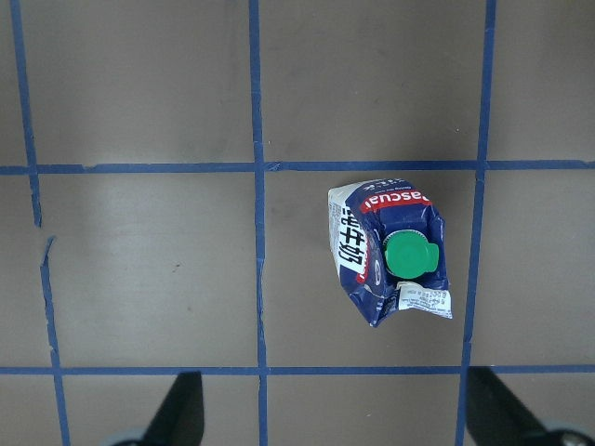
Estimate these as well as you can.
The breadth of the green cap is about 35 millimetres.
